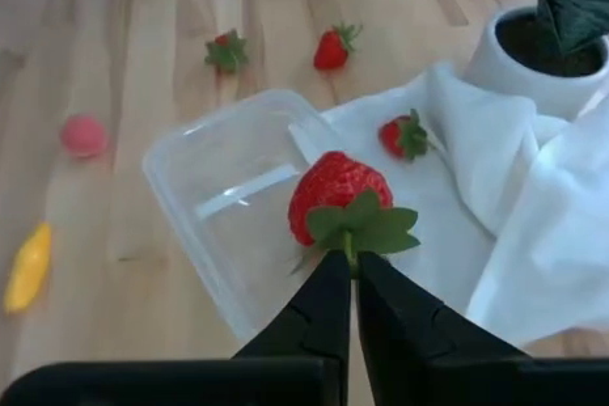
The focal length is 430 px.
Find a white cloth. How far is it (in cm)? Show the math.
Location: (607, 210)
Endpoints: (528, 342), (539, 115)
Apparent size = √((539 − 528)² + (342 − 115)²) = 227 px
Real size ≈ 14.8 cm
Depth = focal length × real size ÷ apparent size = 430 × 14.8 ÷ 227 = 28.0 cm
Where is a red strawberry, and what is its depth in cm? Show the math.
Location: (333, 51)
Endpoints: (327, 70), (344, 25)
Apparent size = √((344 − 327)² + (70 − 25)²) = 48 px
Real size ≈ 4.5 cm
Depth = focal length × real size ÷ apparent size = 430 × 4.5 ÷ 48 = 40.3 cm
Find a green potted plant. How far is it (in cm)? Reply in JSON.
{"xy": [542, 59], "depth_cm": 32.1}
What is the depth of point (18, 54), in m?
0.397
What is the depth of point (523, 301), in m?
0.257
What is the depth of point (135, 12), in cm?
43.8
